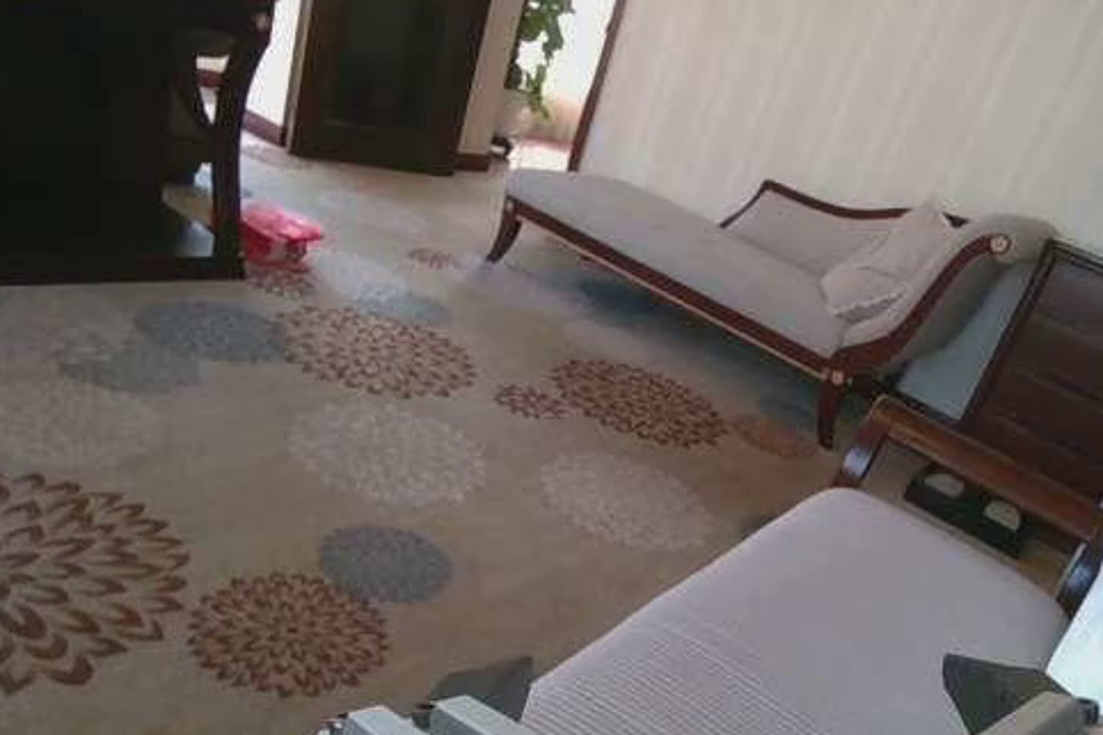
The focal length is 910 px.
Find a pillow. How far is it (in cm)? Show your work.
Location: (873, 278)
Edge pixels: (829, 309), (949, 221)
Apparent span = sqrt((949 - 829)**2 + (309 - 221)**2) = 149 px
True span ~ 52.2 cm
Depth = focal length * true span / apparent span = 910 * 52.2 / 149 = 318.8 cm
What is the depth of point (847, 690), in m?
1.054
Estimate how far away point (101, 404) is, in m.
1.846
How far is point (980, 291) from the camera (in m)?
3.023
